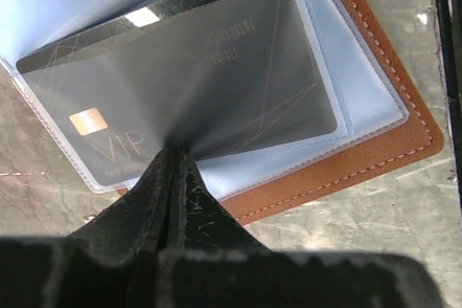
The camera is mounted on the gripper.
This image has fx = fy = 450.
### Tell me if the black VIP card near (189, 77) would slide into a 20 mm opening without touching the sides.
no

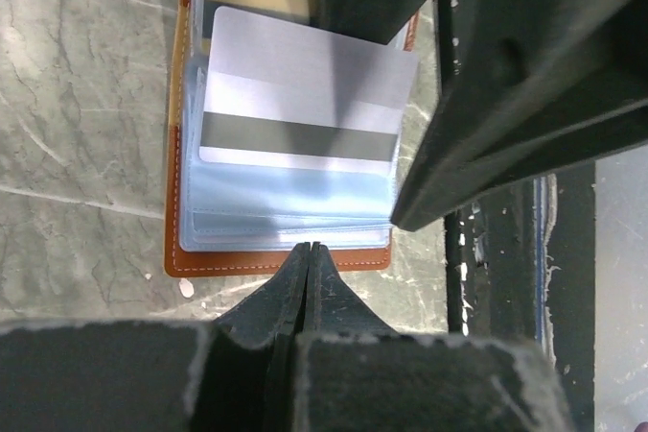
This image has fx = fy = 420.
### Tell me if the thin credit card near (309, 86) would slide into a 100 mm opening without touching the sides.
yes

